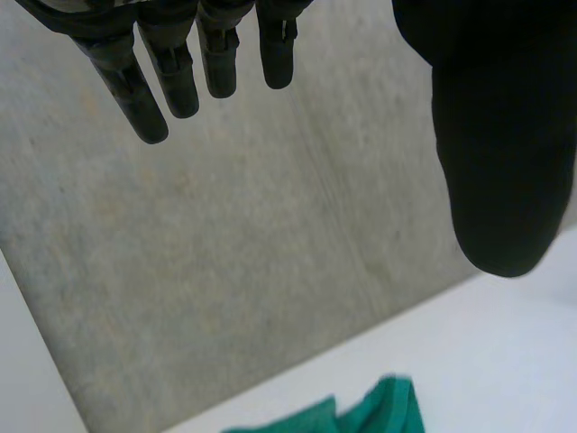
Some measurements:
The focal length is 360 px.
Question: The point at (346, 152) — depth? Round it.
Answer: Depth: 69 cm.

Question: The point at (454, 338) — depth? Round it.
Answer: Depth: 57 cm.

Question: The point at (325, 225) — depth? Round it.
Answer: Depth: 68 cm.

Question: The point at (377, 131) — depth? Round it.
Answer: Depth: 70 cm.

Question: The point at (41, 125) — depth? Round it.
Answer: Depth: 59 cm.

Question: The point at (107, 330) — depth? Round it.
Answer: Depth: 62 cm.

